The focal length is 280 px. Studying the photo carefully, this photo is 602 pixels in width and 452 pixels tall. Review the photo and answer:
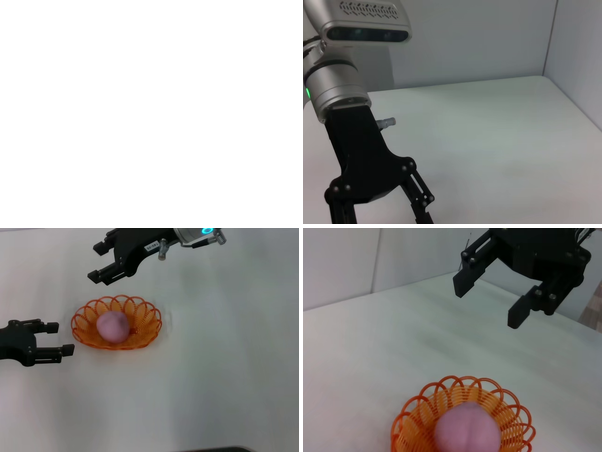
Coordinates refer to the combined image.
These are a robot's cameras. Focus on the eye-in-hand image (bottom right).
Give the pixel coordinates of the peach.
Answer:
(466, 428)

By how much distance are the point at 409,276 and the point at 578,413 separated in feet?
1.430

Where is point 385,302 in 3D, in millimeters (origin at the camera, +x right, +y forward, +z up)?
(-121, 545, 74)

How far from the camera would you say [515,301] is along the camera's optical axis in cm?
76.5

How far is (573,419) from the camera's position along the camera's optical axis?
1.311 feet

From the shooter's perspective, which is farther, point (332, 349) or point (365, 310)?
point (365, 310)

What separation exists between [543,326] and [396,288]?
0.346 meters

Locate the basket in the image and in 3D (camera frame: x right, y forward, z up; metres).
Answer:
(419, 403), at (-0.031, 0.299, -0.066)

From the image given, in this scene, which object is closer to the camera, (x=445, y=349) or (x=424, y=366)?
(x=424, y=366)

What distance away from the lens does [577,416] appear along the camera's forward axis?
409 millimetres

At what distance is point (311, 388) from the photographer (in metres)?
0.318

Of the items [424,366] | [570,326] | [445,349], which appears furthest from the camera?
[570,326]

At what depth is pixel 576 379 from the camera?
49.4 cm

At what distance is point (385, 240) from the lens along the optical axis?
51.7 centimetres

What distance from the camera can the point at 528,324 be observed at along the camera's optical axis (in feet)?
2.125

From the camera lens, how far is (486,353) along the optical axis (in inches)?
19.18

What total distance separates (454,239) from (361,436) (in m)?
0.580

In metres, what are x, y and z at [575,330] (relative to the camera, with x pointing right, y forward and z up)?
(0.309, 0.704, 0.028)

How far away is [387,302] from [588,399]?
0.388 metres
